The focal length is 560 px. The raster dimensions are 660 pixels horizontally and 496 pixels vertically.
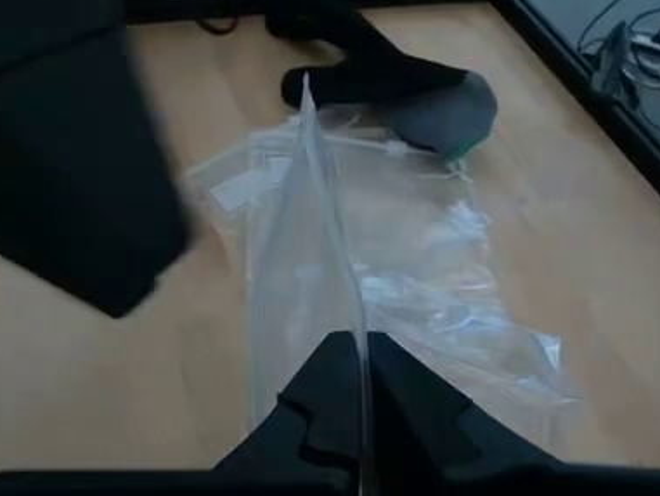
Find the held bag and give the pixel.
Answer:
(319, 241)

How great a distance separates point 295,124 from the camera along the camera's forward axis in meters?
0.420

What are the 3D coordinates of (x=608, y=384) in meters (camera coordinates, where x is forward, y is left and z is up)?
(0.342, -0.166, -0.081)

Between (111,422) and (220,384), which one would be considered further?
(220,384)

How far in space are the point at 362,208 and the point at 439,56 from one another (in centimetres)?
20.7

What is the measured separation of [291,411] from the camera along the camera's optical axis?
0.071 meters

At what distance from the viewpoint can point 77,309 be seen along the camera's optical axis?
11.91 inches

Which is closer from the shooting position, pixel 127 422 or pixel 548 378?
pixel 127 422

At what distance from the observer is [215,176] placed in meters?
0.377

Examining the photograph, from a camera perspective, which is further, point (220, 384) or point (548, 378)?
point (548, 378)

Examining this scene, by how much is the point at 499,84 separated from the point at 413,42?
0.282 ft

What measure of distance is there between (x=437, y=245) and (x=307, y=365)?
30.2 centimetres

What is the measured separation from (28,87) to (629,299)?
0.397 meters

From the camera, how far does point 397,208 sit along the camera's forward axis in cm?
39.1

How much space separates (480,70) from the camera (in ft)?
1.677

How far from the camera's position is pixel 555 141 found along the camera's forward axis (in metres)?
0.471

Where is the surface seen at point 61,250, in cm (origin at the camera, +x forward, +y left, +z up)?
(8.9, 4.3, 0.0)

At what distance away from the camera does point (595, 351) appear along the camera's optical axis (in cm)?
35.4
